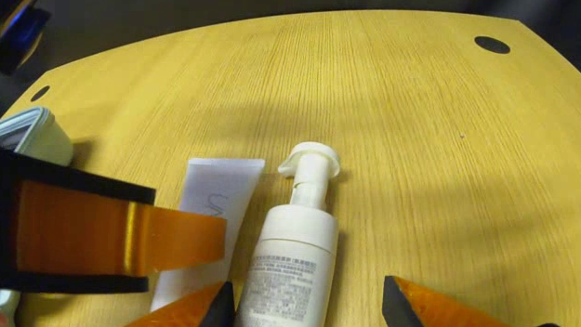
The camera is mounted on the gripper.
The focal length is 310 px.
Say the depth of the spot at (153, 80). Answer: 392 mm
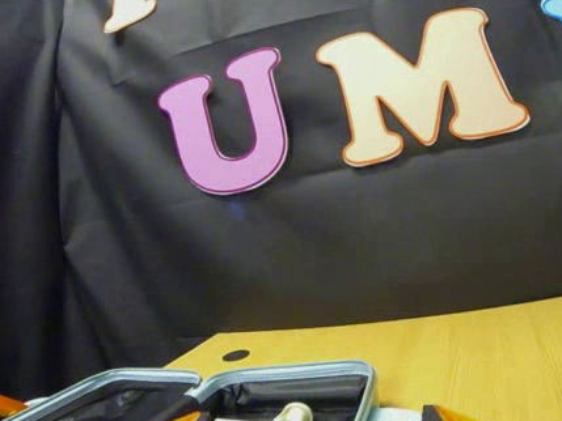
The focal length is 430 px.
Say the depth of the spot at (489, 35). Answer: 705 mm
